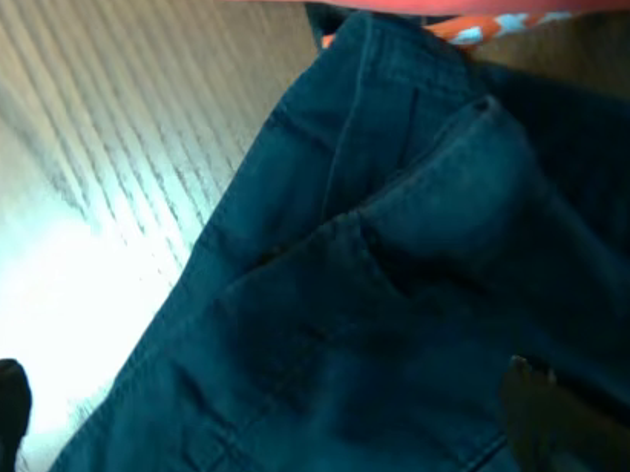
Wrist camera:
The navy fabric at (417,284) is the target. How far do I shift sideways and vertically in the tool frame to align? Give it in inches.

right by 2.0 / down by 0.9

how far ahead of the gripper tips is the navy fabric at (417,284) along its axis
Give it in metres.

0.066

